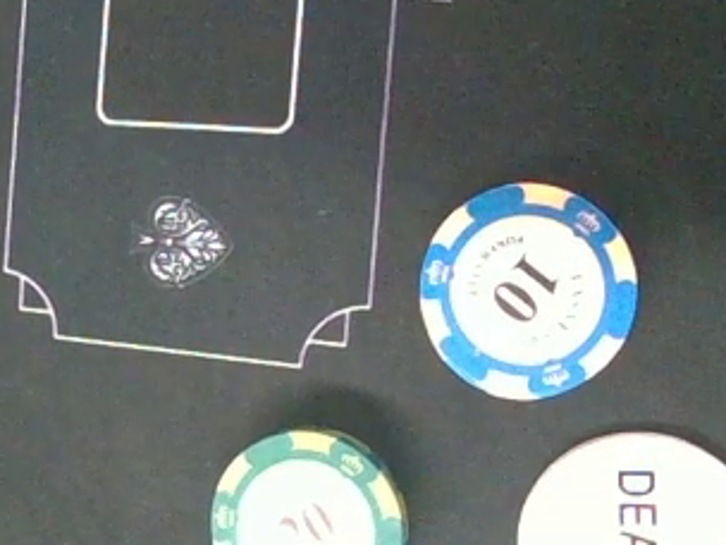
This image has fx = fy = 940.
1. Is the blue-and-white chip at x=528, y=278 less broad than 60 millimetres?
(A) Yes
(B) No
A
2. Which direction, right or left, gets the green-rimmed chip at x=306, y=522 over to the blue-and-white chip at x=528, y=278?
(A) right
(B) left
A
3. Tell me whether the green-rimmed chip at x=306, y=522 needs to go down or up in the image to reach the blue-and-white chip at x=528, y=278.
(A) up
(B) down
A
